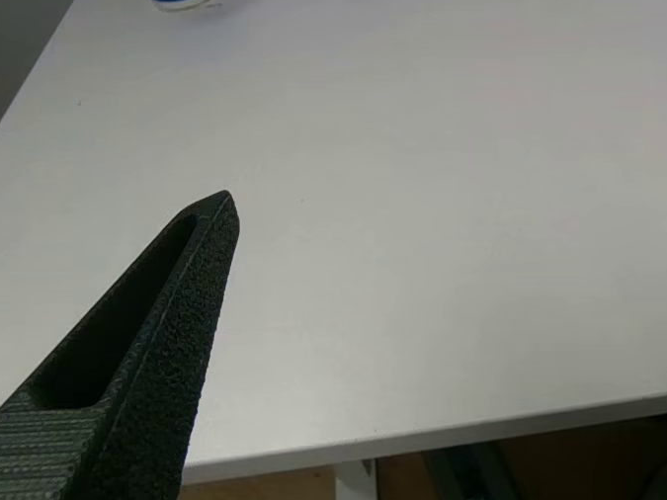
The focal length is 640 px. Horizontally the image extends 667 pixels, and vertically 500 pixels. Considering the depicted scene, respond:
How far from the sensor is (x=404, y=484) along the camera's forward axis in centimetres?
89.8

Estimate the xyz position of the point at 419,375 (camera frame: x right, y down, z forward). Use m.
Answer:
(0.038, 0.055, 0.279)

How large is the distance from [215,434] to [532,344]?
0.14 m

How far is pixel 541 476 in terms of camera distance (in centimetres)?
85.7

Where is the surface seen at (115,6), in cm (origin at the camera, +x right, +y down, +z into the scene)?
(-18.4, -21.1, 58.0)

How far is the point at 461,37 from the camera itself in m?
0.44

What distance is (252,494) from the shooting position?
94.7 cm

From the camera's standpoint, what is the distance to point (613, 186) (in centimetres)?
32.2

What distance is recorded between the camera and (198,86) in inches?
18.46

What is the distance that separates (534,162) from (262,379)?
18.6 centimetres

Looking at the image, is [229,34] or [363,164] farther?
[229,34]

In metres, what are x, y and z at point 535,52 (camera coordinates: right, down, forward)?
(0.137, -0.135, 0.414)

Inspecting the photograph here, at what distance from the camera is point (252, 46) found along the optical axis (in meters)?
0.49

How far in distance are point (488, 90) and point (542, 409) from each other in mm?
222

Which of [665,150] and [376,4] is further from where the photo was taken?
[376,4]

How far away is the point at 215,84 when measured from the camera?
0.47 meters

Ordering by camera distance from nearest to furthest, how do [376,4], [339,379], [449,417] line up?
[449,417] → [339,379] → [376,4]

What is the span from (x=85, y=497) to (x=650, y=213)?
300 mm

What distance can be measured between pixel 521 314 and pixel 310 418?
0.341 feet

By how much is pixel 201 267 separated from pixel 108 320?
1.9cm

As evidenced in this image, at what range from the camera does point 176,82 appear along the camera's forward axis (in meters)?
0.48

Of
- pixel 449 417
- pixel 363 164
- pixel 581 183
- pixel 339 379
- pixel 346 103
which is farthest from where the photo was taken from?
pixel 346 103

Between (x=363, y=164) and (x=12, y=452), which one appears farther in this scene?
(x=363, y=164)
